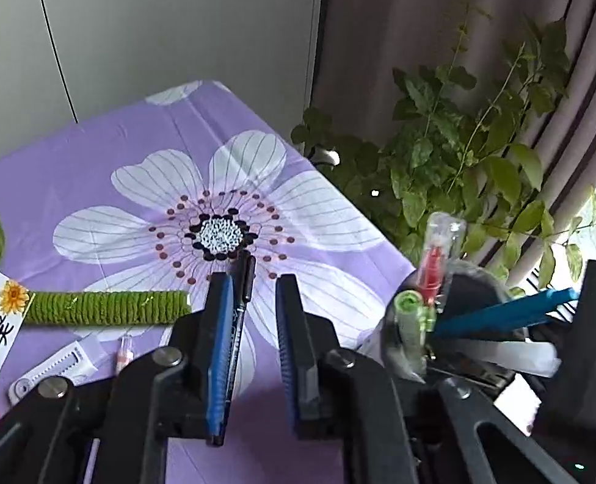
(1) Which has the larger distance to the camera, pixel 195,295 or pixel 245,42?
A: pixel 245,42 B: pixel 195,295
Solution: A
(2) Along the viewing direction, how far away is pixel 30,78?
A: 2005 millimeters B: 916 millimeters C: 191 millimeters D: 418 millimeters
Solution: D
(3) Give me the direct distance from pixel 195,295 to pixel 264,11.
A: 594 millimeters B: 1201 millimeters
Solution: A
